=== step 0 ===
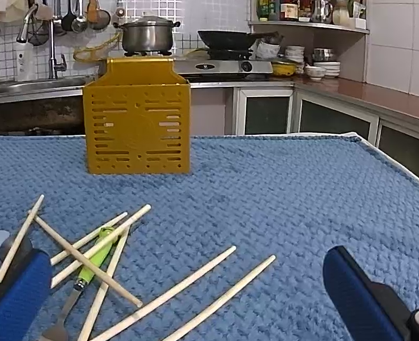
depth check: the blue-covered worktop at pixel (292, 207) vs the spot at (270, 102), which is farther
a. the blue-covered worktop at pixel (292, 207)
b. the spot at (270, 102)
b. the spot at (270, 102)
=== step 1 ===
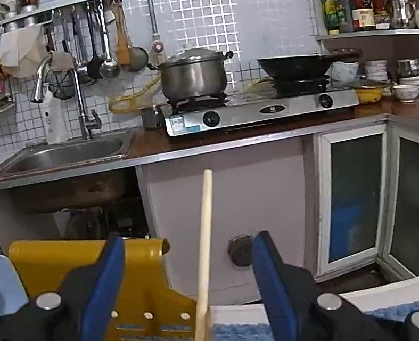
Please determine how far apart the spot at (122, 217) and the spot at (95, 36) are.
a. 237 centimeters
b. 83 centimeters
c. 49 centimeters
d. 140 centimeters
b. 83 centimeters
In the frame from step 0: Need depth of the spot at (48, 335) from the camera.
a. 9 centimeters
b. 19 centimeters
b. 19 centimeters
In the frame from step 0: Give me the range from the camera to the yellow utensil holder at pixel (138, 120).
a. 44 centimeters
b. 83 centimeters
a. 44 centimeters
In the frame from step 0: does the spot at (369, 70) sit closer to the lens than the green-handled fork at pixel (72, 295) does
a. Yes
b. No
b. No
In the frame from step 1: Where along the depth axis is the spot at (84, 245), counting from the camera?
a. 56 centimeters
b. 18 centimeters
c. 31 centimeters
b. 18 centimeters
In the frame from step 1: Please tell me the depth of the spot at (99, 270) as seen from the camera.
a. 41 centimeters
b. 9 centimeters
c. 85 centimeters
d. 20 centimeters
b. 9 centimeters
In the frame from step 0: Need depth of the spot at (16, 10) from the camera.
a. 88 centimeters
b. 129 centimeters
b. 129 centimeters
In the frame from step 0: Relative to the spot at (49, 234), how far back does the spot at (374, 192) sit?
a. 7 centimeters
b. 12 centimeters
b. 12 centimeters
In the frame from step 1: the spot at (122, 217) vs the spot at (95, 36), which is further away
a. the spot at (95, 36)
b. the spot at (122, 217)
b. the spot at (122, 217)
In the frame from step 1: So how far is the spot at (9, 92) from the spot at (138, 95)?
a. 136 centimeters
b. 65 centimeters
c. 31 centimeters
b. 65 centimeters
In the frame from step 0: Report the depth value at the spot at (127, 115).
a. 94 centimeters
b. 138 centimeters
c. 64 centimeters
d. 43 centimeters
d. 43 centimeters
